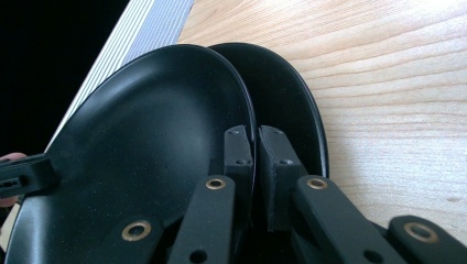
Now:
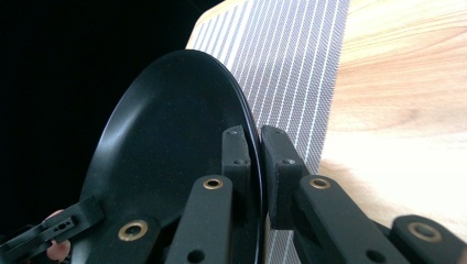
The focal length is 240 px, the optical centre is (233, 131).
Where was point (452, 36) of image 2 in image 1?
out of view
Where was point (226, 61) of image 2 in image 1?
[143, 16]
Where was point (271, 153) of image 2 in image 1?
on the gripper
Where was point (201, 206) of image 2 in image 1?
on the gripper
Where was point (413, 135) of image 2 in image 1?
[213, 19]
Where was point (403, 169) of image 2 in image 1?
[205, 35]
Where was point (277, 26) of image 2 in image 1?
out of view
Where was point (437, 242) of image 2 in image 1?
on the gripper
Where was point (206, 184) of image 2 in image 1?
on the gripper
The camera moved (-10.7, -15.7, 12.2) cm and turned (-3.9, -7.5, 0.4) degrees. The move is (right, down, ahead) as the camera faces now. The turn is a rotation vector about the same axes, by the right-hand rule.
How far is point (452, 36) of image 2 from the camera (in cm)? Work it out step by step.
In image 1: out of view, so can't triangulate
Estimated depth ≈ 16.4 cm
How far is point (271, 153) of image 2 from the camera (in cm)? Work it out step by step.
In image 1: it moves with the camera, so can't triangulate
Estimated depth ≈ 8.4 cm
